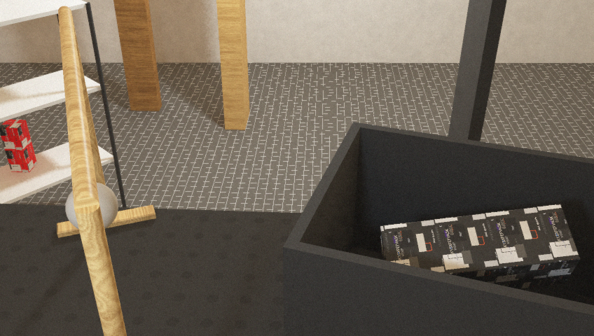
farther from camera (the box at pixel (489, 246) vs the point at (242, 21)) ... point at (242, 21)
distance from camera to the point at (573, 120) (centimeters) ... 339
range to the point at (475, 37) (centimeters) ... 184
the point at (329, 151) vs the point at (545, 68) nearer camera ... point at (329, 151)
the point at (542, 291) z distance from camera (centimeters) ... 80
